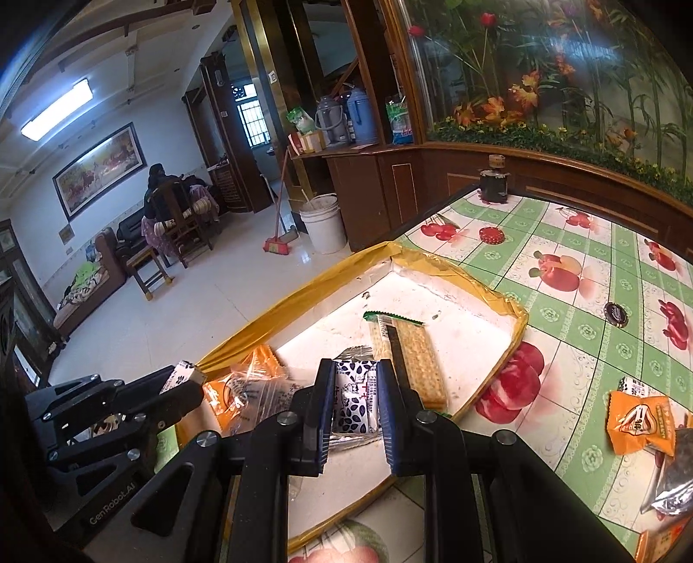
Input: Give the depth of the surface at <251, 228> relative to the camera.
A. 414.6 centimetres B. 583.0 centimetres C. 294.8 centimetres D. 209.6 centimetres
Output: C.
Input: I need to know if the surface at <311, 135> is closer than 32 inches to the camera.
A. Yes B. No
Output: B.
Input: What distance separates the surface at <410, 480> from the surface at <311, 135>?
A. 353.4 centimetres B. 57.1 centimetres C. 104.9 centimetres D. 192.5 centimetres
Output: D.
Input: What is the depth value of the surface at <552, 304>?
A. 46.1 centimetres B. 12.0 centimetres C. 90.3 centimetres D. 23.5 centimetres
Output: D.
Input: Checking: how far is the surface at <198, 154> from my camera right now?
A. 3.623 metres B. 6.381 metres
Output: A.
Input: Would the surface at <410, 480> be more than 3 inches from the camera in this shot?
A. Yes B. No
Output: A.
